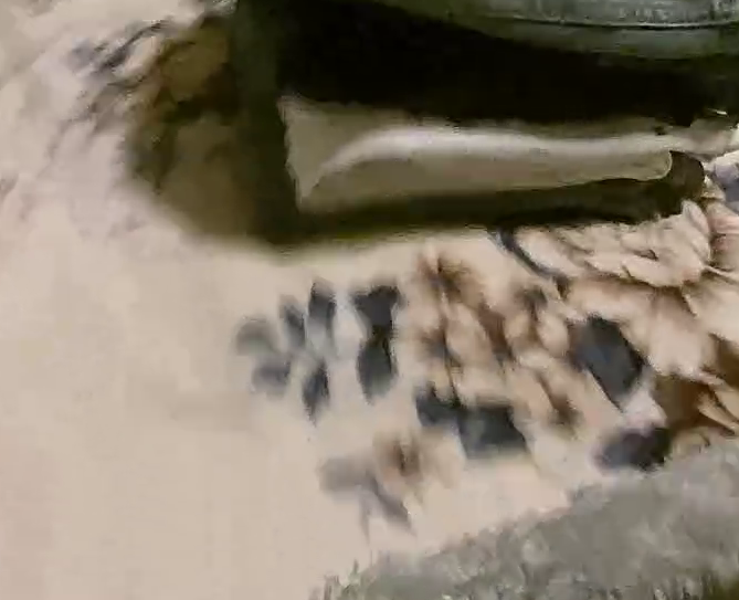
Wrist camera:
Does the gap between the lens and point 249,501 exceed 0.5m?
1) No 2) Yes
1
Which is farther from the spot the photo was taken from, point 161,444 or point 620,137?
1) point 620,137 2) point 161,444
1
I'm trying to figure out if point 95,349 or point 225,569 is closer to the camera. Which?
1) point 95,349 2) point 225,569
2
